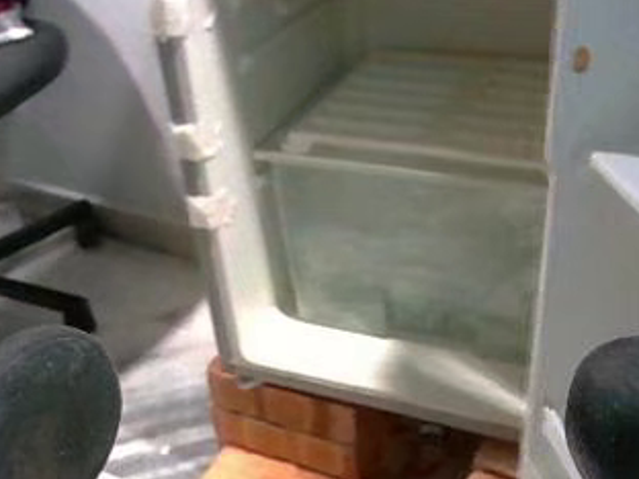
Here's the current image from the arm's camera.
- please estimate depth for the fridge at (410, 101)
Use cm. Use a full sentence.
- The camera is separated from the fridge at (410, 101) by 90.6 centimeters.
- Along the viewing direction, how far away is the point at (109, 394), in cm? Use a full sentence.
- The point at (109, 394) appears at a camera distance of 10.1 centimeters.
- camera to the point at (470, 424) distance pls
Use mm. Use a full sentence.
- In camera coordinates, the point at (470, 424) has a depth of 841 millimeters.
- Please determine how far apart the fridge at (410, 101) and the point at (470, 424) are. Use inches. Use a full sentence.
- The segment joining the fridge at (410, 101) and the point at (470, 424) has a length of 13.6 inches.
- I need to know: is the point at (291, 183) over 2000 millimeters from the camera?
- no
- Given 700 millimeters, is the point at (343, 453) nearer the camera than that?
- no
